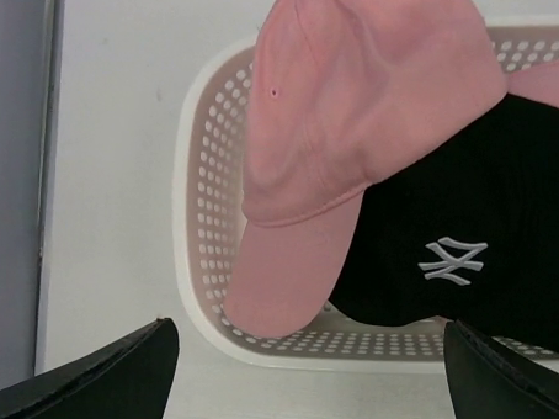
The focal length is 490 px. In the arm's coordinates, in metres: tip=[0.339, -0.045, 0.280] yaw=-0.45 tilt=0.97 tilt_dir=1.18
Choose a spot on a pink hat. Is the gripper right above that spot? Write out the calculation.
Pink hat: pixel (376, 64)
Where the gripper would land: (349, 321)
Offset right in the picture ≈ 0.019 m
Offset up in the picture ≈ 0.131 m
Picture right, in the arm's axes = (cos(yaw), sin(yaw)) = (cos(-0.45), sin(-0.45)) = (0.900, -0.435)
Picture up, in the arm's axes = (-sin(yaw), cos(yaw)) = (0.435, 0.900)
Move = offset right · picture right + offset up · picture up = 0.019 · (0.900, -0.435) + 0.131 · (0.435, 0.900) = (0.074, 0.110) m
Target = tip + move = (0.339, -0.045) + (0.074, 0.110) = (0.413, 0.065) m
Length of the move = √(0.074² + 0.110²) = 0.133 m
Lined up (within 0.02 m)? 0.133 ≥ 0.02, so no
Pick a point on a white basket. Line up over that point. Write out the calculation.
White basket: pixel (209, 222)
Where the gripper would land: (349, 321)
Offset right in the picture ≈ -0.110 m
Offset up in the picture ≈ 0.076 m
Picture right, in the arm's axes = (cos(yaw), sin(yaw)) = (cos(-0.45), sin(-0.45)) = (0.900, -0.435)
Picture up, in the arm's axes = (-sin(yaw), cos(yaw)) = (0.435, 0.900)
Move = offset right · picture right + offset up · picture up = -0.110 · (0.900, -0.435) + 0.076 · (0.435, 0.900) = (-0.066, 0.116) m
Target = tip + move = (0.339, -0.045) + (-0.066, 0.116) = (0.273, 0.071) m
Length of the move = √((-0.066)² + 0.116²) = 0.133 m
Lined up already (within 0.02 m)? 0.133 ≥ 0.02, so no
